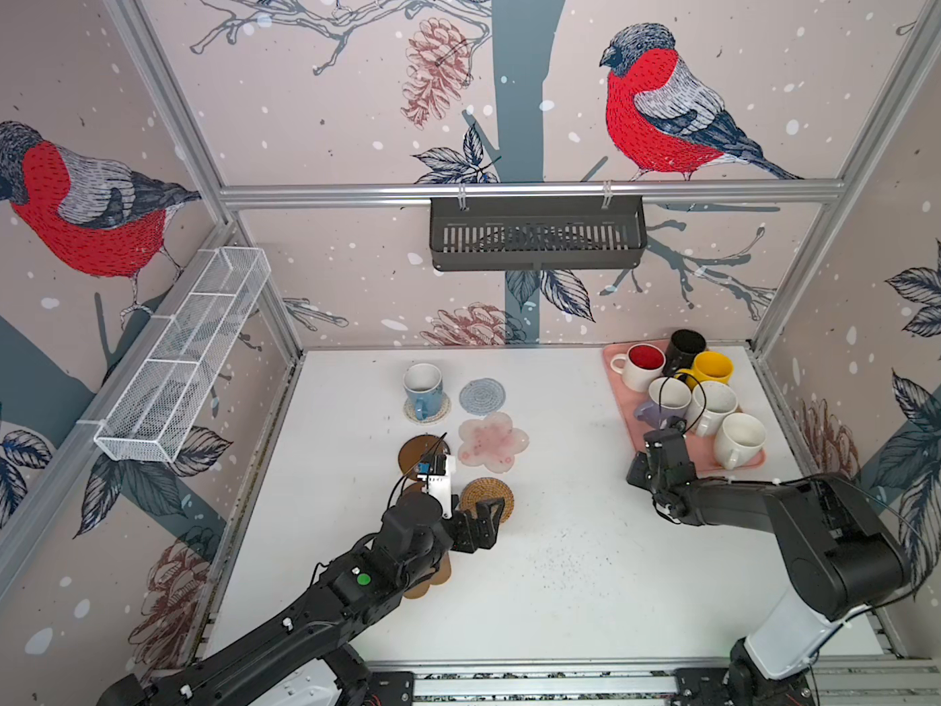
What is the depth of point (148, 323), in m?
0.768
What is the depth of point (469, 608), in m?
0.849
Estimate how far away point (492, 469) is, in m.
1.011
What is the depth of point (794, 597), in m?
0.538
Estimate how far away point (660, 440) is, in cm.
78.1
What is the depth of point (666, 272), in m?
1.121
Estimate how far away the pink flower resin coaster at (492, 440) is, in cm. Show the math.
Edge pixels: (459, 432), (524, 448)
True size ≈ 14.8 cm
Size in pixels = sqrt((524 - 459)^2 + (448 - 432)^2) = 67 px
Focal length ≈ 490 px
Distance = focal length * true size / size in pixels = 490 * 14.8 / 67 = 108.2 cm
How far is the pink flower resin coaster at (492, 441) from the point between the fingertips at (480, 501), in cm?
26.7
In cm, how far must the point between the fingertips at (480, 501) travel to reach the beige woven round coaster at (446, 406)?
36.6
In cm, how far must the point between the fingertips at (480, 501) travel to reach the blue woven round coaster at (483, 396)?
37.2
